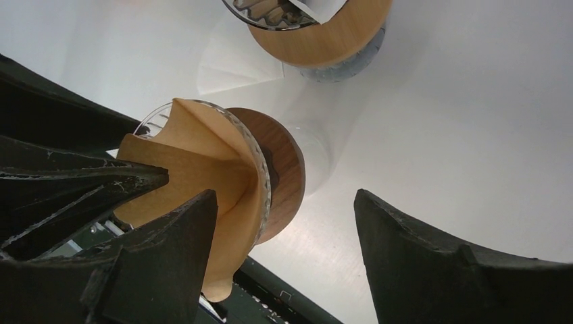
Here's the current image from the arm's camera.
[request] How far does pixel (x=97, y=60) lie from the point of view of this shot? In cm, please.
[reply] 42.9 cm, roughly.
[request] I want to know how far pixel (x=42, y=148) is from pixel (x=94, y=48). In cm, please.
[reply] Just about 39.9 cm.
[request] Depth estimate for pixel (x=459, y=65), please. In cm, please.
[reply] Maybe 28.6 cm.
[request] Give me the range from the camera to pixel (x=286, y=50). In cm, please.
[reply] 23.0 cm from the camera.
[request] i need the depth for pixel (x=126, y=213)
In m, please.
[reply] Looks like 0.172 m.
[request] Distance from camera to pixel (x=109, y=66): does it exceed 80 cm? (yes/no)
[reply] no
